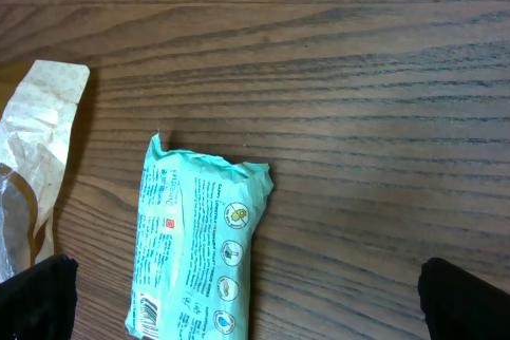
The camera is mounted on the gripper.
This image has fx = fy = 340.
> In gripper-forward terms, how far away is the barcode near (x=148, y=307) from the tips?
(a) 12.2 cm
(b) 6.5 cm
(b)
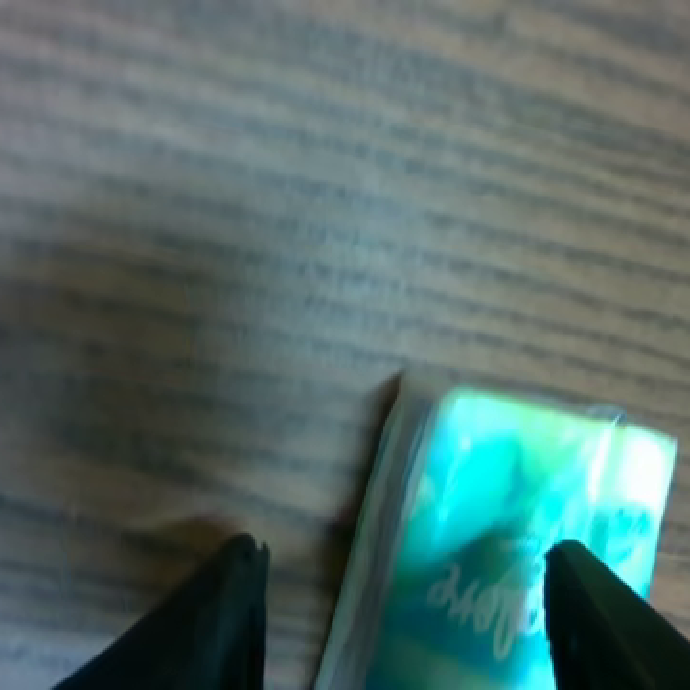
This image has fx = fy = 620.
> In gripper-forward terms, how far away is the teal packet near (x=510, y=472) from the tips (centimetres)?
1.0 cm.
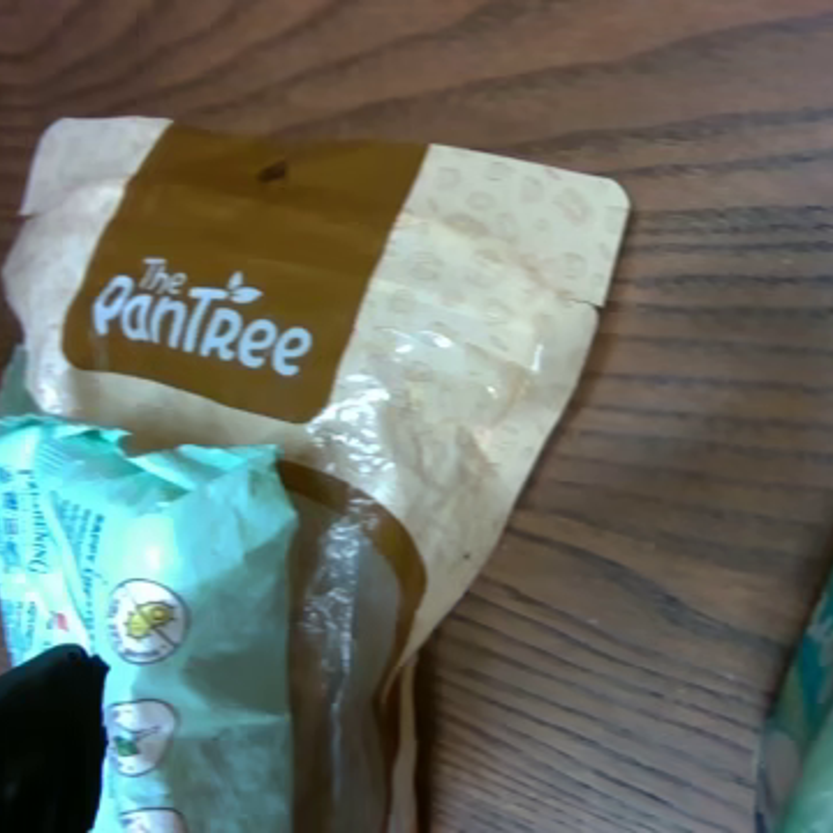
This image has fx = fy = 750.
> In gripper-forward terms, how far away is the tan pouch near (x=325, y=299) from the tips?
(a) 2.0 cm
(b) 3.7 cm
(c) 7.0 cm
(c)
